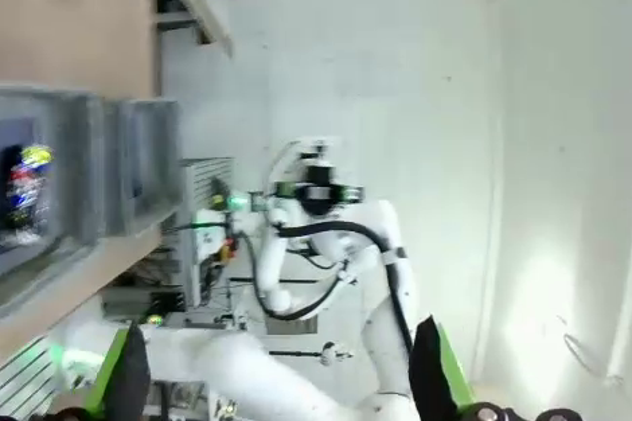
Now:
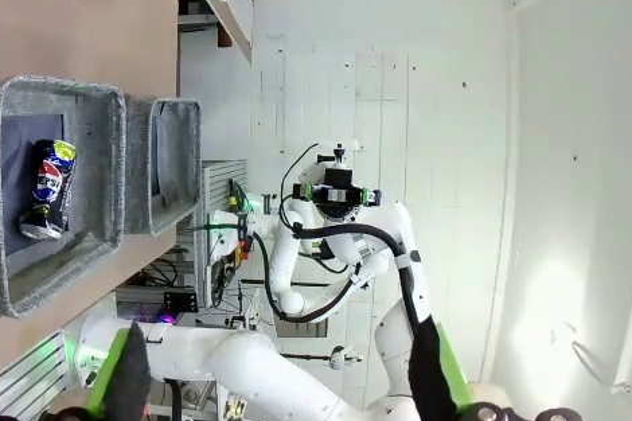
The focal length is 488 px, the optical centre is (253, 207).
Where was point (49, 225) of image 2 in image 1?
[25, 230]
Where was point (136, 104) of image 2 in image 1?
[111, 105]
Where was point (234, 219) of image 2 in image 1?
[220, 218]
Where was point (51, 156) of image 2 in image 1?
[25, 162]
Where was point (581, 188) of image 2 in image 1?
[567, 179]
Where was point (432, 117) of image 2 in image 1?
[416, 111]
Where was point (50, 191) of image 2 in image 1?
[25, 197]
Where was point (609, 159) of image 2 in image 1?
[595, 149]
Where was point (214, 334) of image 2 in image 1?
[201, 334]
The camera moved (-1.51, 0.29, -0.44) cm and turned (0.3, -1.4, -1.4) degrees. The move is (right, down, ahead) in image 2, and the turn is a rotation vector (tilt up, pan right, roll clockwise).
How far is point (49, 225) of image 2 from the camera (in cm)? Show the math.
Match in image 1: (25, 230)
Lens distortion: too large to triangulate
Depth ≈ 51.9 cm
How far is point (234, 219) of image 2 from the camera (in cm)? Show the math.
Match in image 1: (220, 218)
Lens distortion: small
Without the rotation = (220, 218) rotated by (-0.3, 1.4, 1.4) degrees = (232, 220)
Parallax in x = 232 − 234 = -2 px, too small to triangulate
Depth ≈ 209.0 cm
